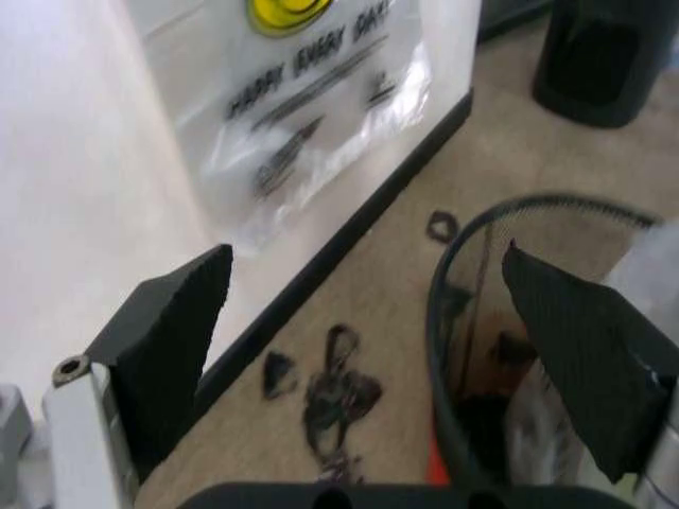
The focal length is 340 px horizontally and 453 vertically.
Need depth of the spot at pixel column 79, row 327 from the camera. Reply in plain English.
Answer: 335 mm from the camera.
the depth at the spot at pixel column 344, row 427? Reply in plain English.
Answer: Estimated at 484 mm.
How much farther than the spot at pixel column 249, row 71 is the spot at pixel column 353, row 258 from the camera? Reply in plain English.
Answer: by 304 mm
